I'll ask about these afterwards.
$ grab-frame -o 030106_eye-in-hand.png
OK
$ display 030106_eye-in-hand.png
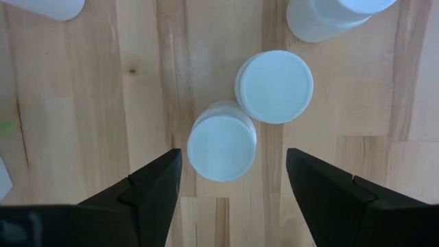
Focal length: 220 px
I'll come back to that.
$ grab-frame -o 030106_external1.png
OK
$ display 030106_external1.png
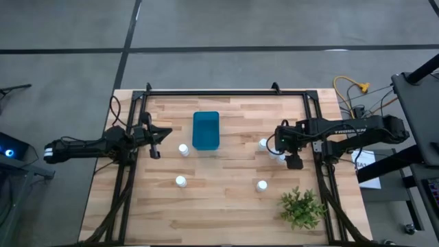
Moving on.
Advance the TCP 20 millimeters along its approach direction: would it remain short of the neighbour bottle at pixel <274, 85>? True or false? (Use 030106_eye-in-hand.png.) false
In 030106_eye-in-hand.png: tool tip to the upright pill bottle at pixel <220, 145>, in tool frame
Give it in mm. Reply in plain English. 9 millimeters left, 6 millimeters up and 5 millimeters forward.
